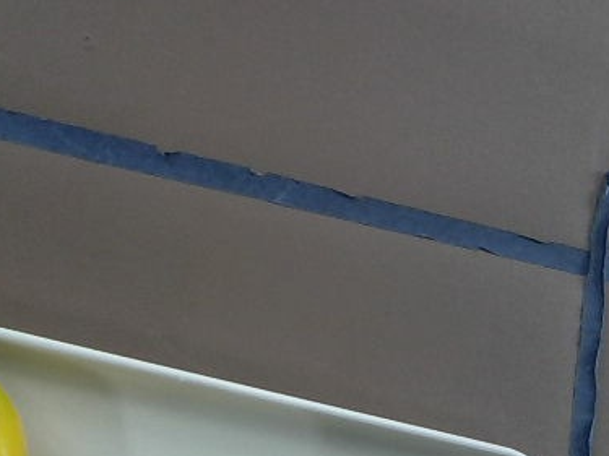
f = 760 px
Query: please estimate depth for the point at (4,281)
(Unit: inches) Reply in plain English.
Result: By my estimate, the point at (4,281) is 8.9 in from the camera.
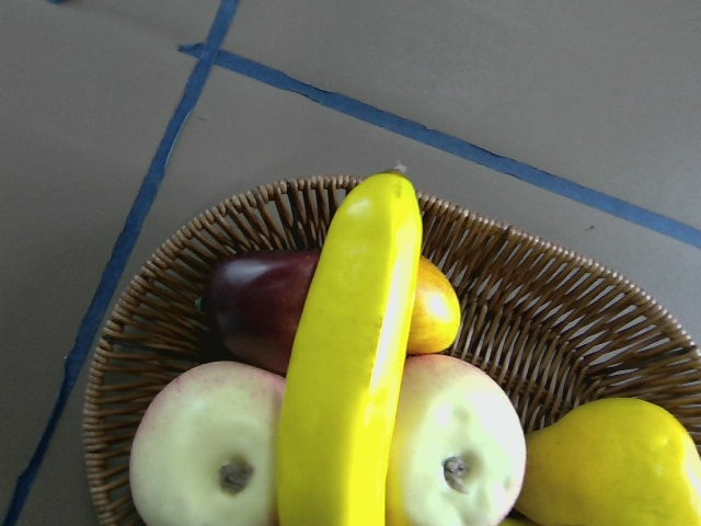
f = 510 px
Query: please estimate depth for the point at (341,31)
(Unit: inches) Reply in plain English.
Result: By my estimate, the point at (341,31) is 11.7 in from the camera.
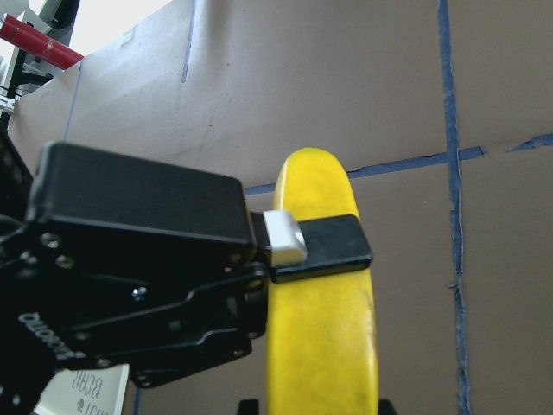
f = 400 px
Query: please estimate depth for the point at (70,360)
(Unit: inches) Reply in plain English.
Result: By my estimate, the point at (70,360) is 5.9 in from the camera.
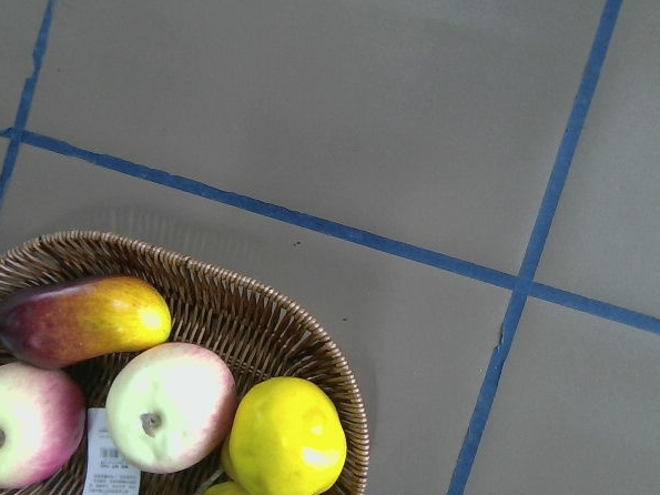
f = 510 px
Query: please estimate depth for the point at (643,303)
(Unit: inches) Reply in plain English.
Result: By my estimate, the point at (643,303) is 13.4 in from the camera.
